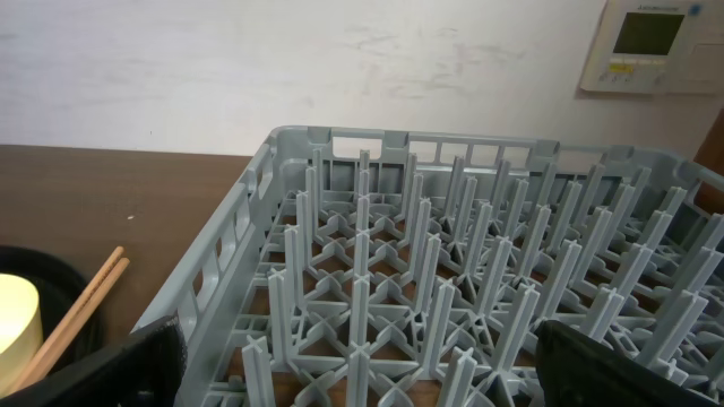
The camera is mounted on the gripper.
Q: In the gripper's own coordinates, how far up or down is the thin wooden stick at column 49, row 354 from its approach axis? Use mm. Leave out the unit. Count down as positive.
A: 119
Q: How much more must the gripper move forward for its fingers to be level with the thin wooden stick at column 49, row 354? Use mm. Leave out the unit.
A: 103
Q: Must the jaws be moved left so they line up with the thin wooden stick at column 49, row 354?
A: Yes
